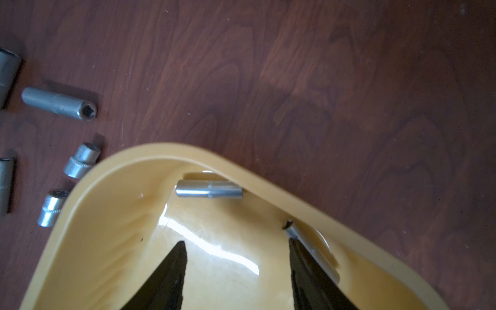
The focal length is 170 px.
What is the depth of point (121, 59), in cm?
12.8
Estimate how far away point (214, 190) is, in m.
0.118
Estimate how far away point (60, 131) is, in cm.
13.4
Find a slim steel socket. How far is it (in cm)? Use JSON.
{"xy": [71, 107], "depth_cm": 12.2}
